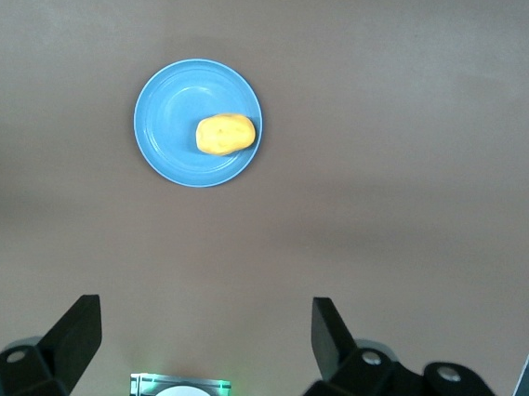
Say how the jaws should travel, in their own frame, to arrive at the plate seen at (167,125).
Left 92 millimeters, up 89 millimeters, forward 431 millimeters.
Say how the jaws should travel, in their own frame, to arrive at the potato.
Right 3 millimeters, up 77 millimeters, forward 387 millimeters.
